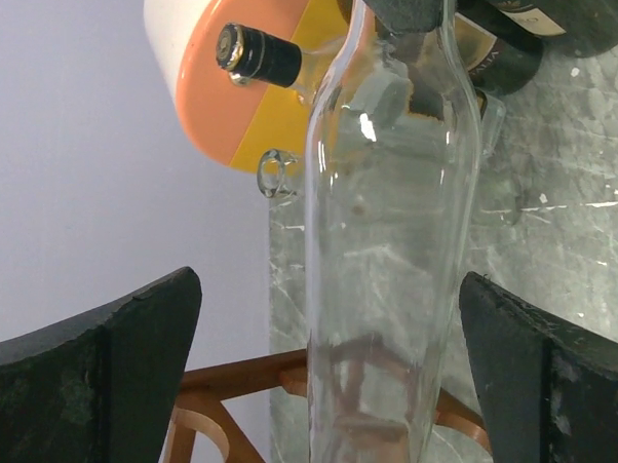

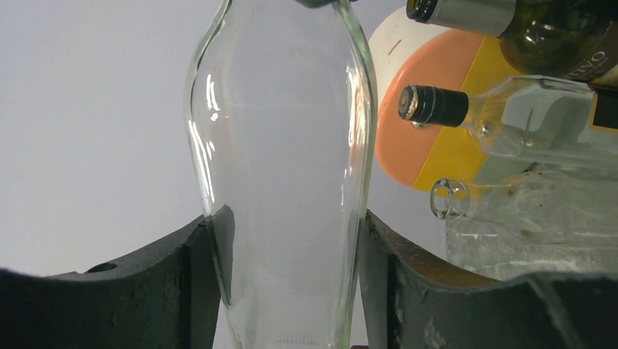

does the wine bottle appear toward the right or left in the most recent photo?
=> Right.
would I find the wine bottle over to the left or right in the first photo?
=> Right.
